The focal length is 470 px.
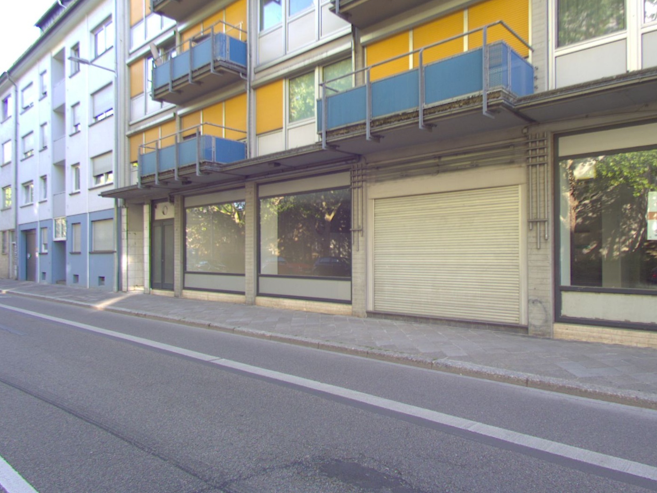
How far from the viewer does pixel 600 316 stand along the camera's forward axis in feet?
23.7

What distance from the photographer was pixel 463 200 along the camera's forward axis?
889cm

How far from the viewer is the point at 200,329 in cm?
1061

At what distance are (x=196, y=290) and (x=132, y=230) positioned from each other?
5.30 metres

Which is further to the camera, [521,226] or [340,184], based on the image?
[340,184]

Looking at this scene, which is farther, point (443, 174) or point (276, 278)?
point (276, 278)

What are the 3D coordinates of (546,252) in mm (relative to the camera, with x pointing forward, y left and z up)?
(7715, -3653, -94)

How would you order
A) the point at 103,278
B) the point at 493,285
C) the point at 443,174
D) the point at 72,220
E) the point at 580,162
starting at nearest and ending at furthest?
the point at 580,162
the point at 493,285
the point at 443,174
the point at 103,278
the point at 72,220

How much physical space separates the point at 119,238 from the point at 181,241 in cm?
471

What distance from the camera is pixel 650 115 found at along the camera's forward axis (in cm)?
686

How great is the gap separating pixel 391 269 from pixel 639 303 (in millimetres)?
4596

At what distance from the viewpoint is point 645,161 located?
7881 mm

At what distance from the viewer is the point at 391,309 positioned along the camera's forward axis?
10.0m

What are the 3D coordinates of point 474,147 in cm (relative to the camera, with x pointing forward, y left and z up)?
(859, -271, 177)

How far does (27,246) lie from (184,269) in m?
18.6

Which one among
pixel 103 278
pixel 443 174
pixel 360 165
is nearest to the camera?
pixel 443 174

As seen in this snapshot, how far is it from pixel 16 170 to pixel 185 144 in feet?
74.1

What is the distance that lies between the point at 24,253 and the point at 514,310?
3058 cm

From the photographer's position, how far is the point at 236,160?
42.9 ft

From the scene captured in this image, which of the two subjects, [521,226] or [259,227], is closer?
[521,226]

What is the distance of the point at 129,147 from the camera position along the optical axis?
1887cm

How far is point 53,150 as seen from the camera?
25176mm

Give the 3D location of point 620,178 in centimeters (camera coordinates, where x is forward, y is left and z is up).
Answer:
(1148, -731, 164)
